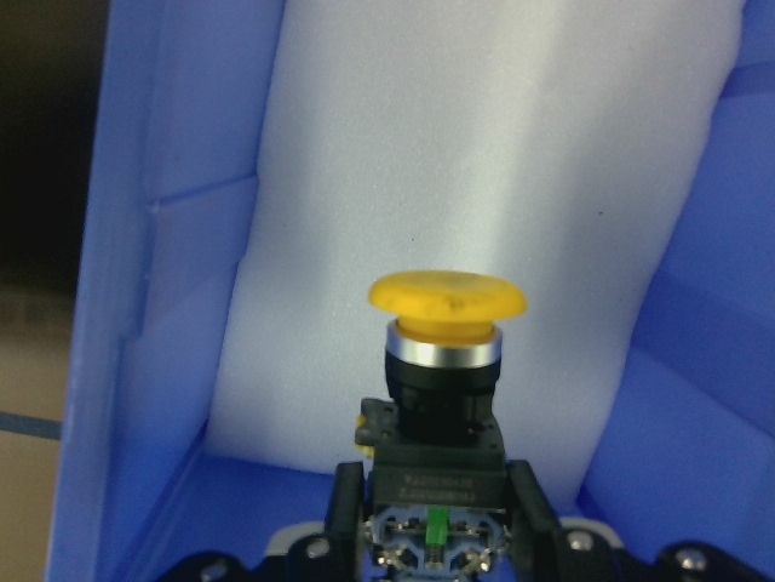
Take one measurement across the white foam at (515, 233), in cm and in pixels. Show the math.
Physical size ≈ 16.9 cm
Edge pixels: (261, 187), (658, 260)
Size in the image = sqrt((658 - 261)^2 + (260 - 187)^2) = 404 px
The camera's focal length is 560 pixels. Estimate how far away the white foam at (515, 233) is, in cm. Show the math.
Depth = focal length * physical size / size in the image = 560 * 16.9 / 404 = 23.4 cm
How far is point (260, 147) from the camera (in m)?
0.222
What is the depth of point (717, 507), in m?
0.190
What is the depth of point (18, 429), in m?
0.277
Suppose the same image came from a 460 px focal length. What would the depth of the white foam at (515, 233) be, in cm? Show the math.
Depth = focal length * physical size / size in the image = 460 * 16.9 / 404 = 19.2 cm
